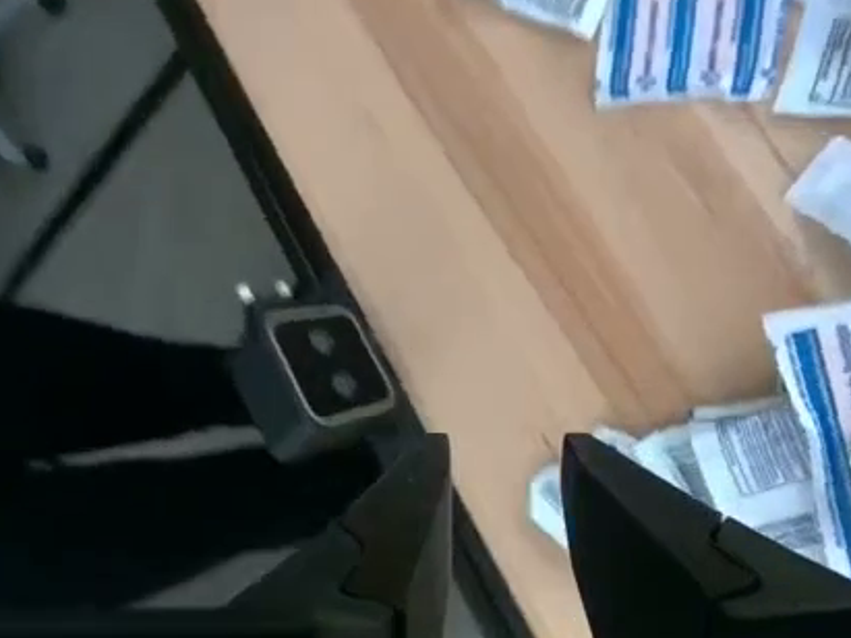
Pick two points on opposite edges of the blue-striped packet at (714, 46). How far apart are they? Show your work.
Physical size: about 5.3 cm
Opposite edges: (599, 46), (779, 46)
Size in the image = 779 - 599 = 180 px
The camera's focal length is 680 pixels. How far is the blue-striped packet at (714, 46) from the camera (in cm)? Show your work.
Distance = focal length * physical size / size in the image = 680 * 5.3 / 180 = 20.0 cm
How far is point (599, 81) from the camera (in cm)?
21.6
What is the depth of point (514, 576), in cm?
24.8
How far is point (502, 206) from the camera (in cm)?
23.9
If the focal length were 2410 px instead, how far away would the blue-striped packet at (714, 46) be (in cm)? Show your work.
Distance = focal length * physical size / size in the image = 2410 * 5.3 / 180 = 71.0 cm
